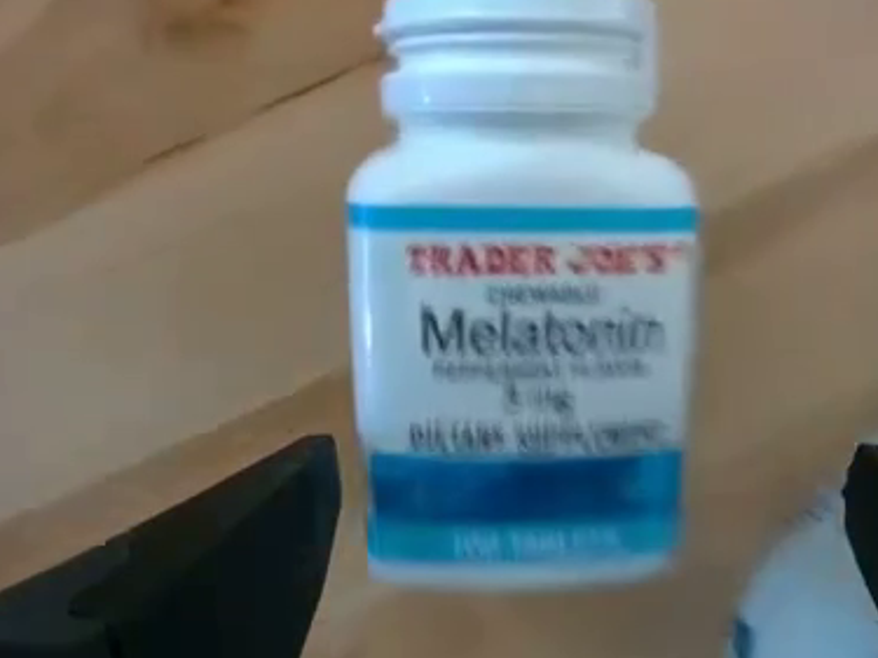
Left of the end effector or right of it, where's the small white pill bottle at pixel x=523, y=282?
Left!
